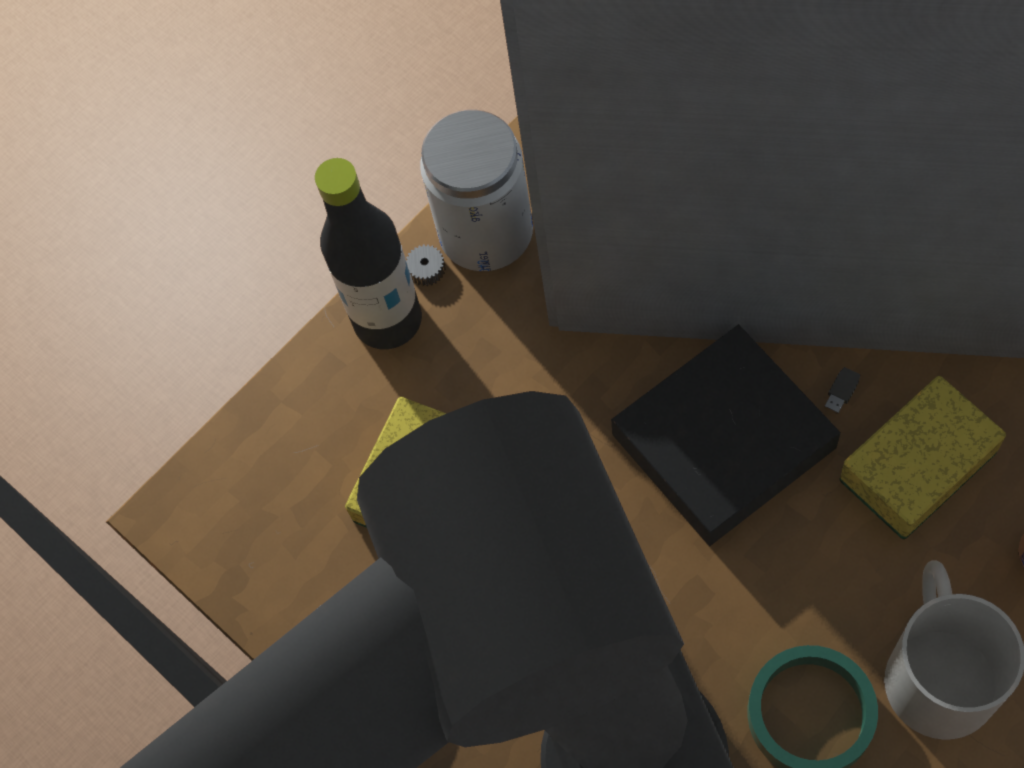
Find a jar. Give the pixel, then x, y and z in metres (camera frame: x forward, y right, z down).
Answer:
(477, 189), at (1.225, -0.027, -0.151)

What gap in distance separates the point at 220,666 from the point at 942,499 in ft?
3.154

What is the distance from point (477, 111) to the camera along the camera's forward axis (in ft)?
4.109

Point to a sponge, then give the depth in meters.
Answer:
(921, 457), 1.203 meters

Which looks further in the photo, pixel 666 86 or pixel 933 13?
pixel 666 86

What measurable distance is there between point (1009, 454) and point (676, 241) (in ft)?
1.069

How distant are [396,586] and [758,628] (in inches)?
24.32

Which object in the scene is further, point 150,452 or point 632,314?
point 150,452

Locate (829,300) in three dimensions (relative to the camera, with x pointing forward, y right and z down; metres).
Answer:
(1.216, 0.245, -0.065)

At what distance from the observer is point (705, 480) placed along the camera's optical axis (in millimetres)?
1216

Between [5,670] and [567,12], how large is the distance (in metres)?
1.271

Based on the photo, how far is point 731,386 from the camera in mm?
1245

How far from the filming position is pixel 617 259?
1.191m

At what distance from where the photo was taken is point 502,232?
1289 millimetres

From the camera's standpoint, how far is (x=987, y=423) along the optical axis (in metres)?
1.209

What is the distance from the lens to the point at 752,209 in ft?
3.615

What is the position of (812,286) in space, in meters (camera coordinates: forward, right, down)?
(1.197, 0.229, -0.074)

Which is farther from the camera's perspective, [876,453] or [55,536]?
[876,453]

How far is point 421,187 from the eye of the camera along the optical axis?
6.848 feet
